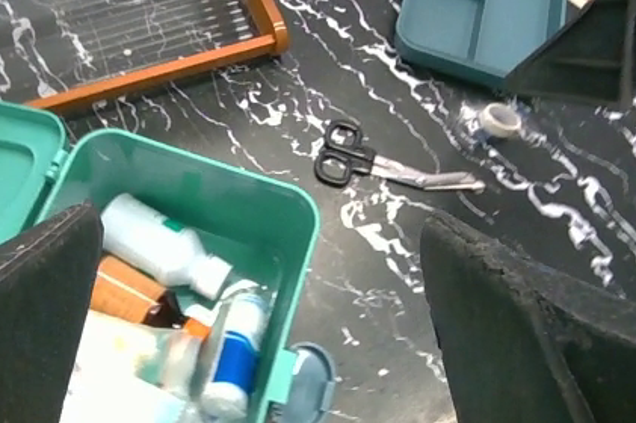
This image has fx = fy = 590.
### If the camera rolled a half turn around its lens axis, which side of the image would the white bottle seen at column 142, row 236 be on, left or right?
right

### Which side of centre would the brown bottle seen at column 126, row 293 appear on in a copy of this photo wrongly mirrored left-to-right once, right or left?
right

